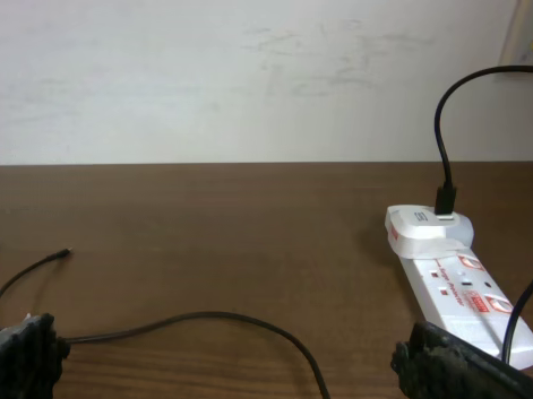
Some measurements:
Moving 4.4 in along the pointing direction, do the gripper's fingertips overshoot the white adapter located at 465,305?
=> no
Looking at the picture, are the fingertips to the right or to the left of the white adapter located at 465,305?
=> left
